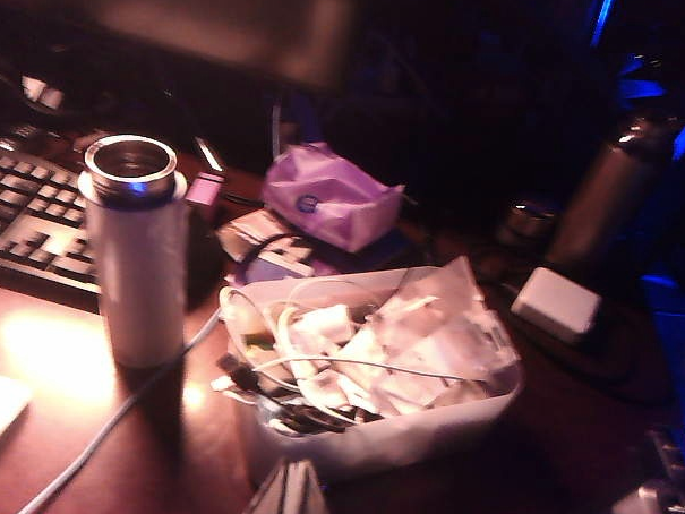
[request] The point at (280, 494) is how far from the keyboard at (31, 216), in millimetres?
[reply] 547 mm
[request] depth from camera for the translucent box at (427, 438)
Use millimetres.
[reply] 408 mm
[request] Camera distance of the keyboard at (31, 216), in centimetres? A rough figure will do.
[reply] 53 cm
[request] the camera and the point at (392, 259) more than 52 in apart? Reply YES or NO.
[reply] NO
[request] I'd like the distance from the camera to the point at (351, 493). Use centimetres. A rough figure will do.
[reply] 41 cm
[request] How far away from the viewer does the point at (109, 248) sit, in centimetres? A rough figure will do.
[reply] 36 cm
